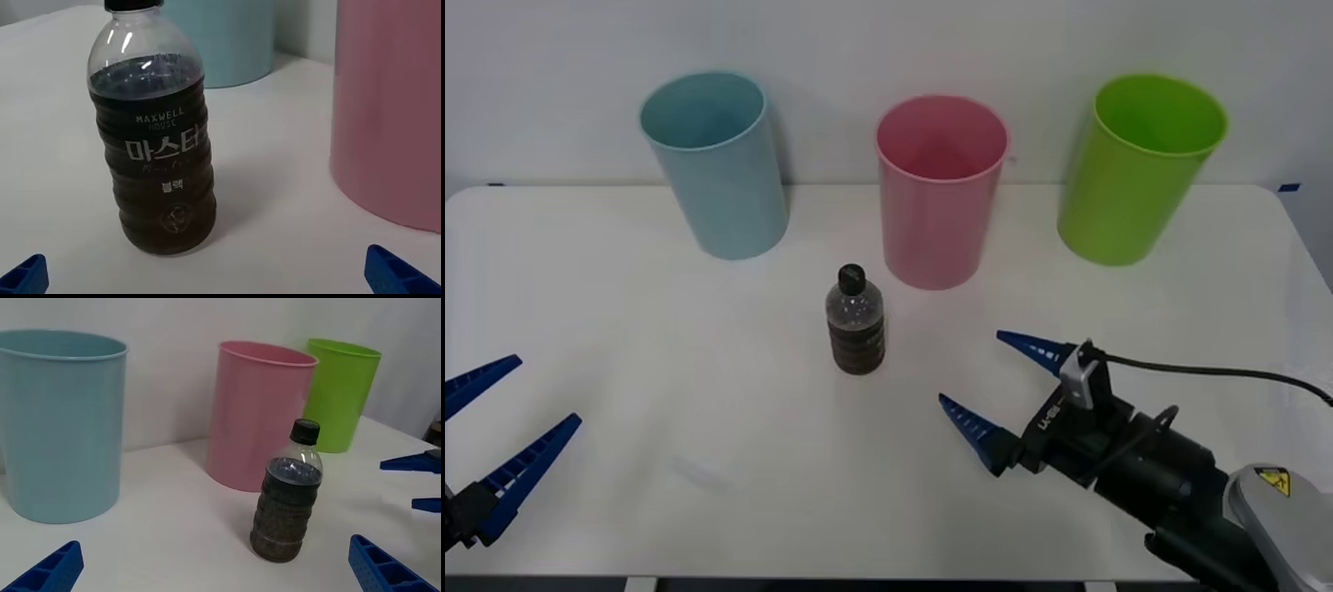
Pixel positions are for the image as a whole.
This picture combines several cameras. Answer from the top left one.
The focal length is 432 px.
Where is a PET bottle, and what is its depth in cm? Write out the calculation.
Position in the image: (153, 138)
Edge pixels: (96, 116), (204, 97)
Apparent span = sqrt((204 - 96)**2 + (116 - 97)**2) = 110 px
True span ~ 6.4 cm
Depth = focal length * true span / apparent span = 432 * 6.4 / 110 = 25.1 cm
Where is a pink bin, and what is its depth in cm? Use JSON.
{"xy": [405, 30], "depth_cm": 23.2}
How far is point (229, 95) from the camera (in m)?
0.498
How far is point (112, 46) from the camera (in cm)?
23.0
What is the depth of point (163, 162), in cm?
25.0
